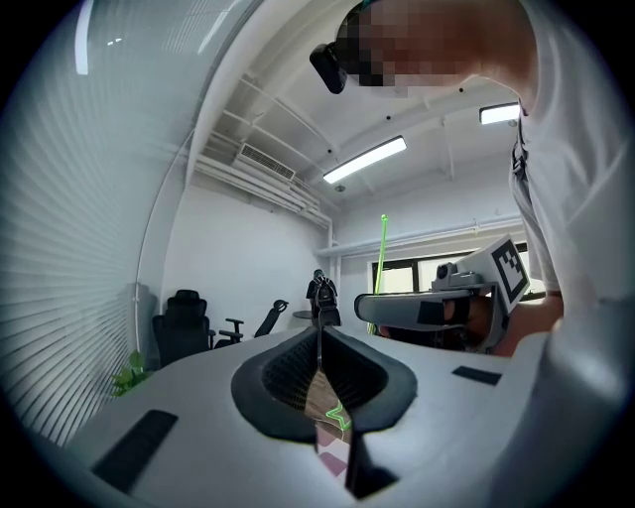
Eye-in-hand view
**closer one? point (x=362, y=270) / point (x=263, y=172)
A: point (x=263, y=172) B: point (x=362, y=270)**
A

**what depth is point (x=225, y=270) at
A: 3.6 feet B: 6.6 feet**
B

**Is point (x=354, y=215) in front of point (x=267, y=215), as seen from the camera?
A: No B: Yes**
A

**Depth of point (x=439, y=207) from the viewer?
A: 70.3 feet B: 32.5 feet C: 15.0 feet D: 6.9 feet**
D

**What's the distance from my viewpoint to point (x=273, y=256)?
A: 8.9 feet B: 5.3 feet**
A

